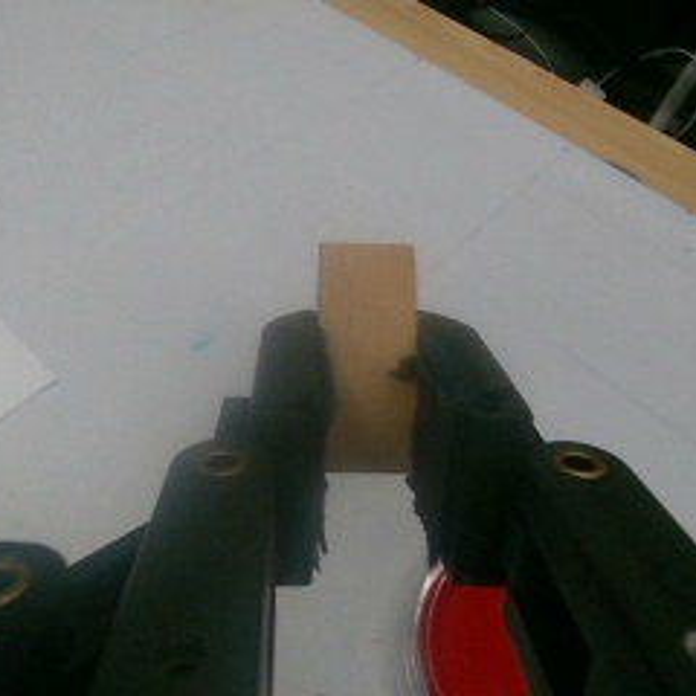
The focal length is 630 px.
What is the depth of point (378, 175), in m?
0.356
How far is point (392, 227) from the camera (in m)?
0.334
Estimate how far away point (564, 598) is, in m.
0.062
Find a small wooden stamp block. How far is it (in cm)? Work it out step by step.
Location: (366, 349)
Edge pixels: (368, 245), (368, 471)
Size in pixels = 471 - 245 = 226 px
True size ~ 3.5 cm
Depth = focal length * true size / size in pixels = 630 * 3.5 / 226 = 9.8 cm
